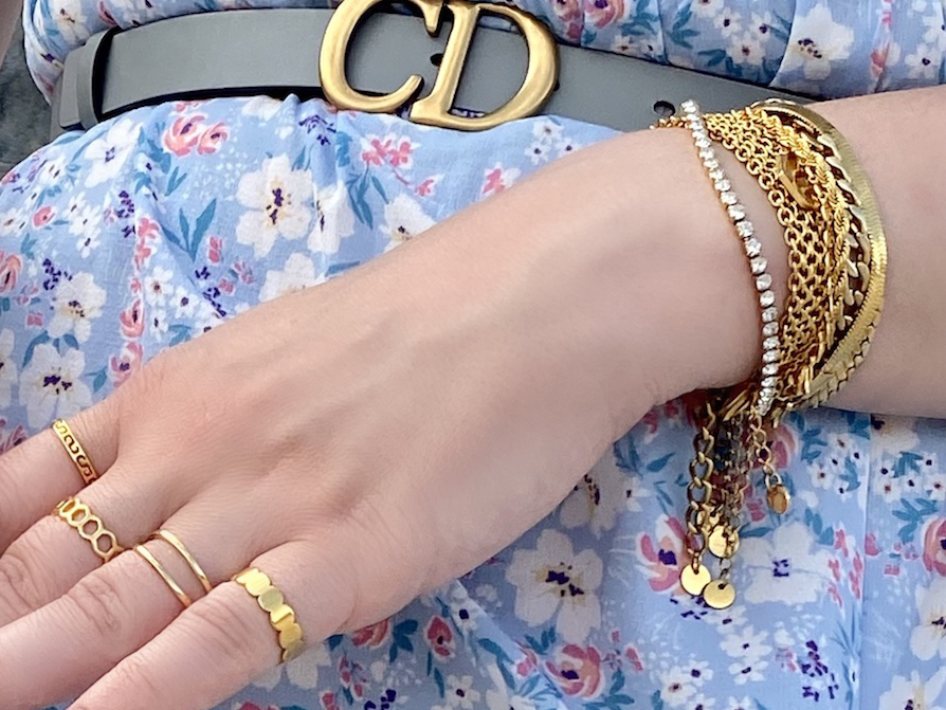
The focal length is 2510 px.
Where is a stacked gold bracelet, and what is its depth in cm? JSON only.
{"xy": [790, 327], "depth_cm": 44.2}
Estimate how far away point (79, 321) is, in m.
0.51
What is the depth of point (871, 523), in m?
0.46
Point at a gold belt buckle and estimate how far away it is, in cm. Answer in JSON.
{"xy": [448, 64], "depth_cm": 49.2}
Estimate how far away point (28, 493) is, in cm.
45.9
